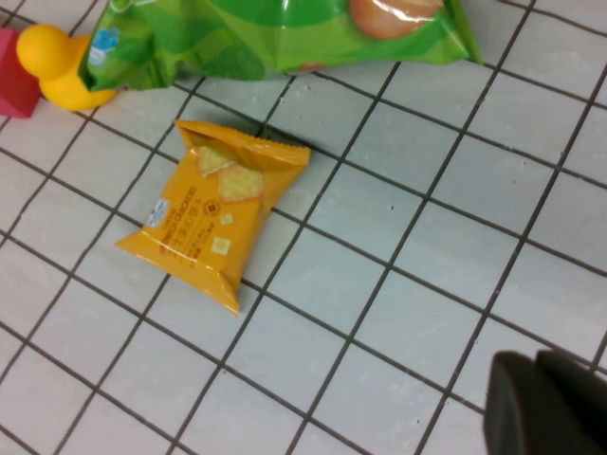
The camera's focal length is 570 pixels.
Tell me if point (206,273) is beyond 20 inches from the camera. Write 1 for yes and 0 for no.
0

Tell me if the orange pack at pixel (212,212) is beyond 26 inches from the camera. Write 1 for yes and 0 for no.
0

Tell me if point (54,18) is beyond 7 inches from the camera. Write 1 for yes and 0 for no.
1

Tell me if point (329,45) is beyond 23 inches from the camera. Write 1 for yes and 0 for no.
0

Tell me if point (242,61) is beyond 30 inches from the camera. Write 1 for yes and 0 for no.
0

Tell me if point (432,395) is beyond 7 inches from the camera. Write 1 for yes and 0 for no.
1

